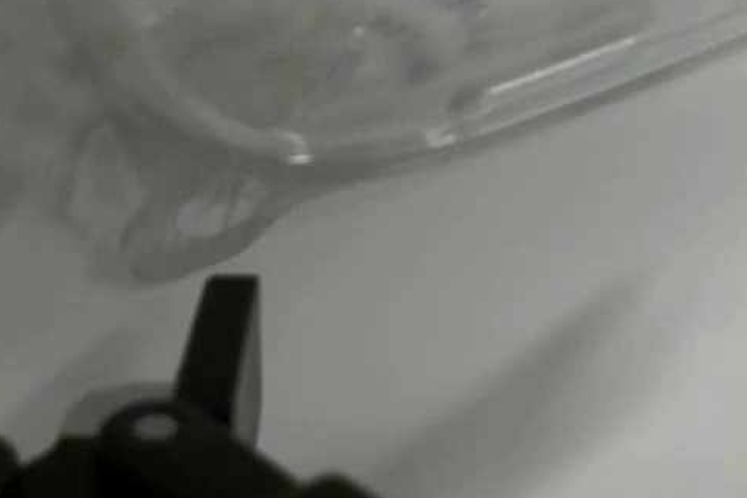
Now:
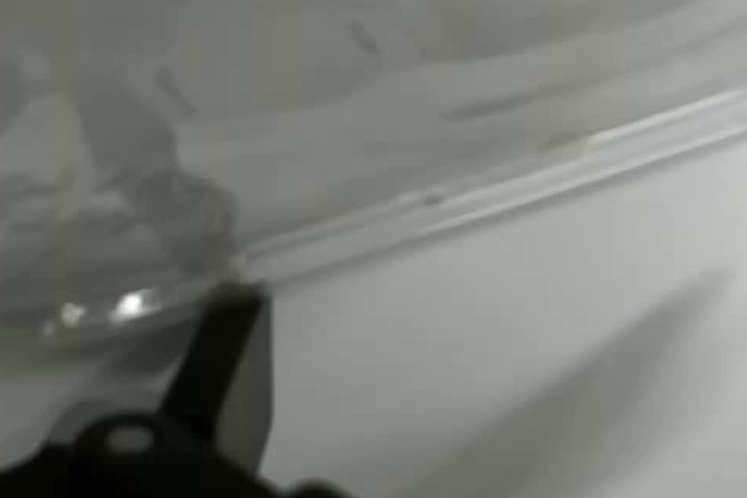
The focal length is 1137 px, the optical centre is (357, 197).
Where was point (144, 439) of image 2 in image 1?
on the gripper
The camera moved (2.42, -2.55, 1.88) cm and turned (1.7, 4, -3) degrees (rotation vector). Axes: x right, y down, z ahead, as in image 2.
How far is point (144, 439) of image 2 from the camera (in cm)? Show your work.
Match in image 1: it moves with the camera, so can't triangulate
Estimated depth: about 11.3 cm
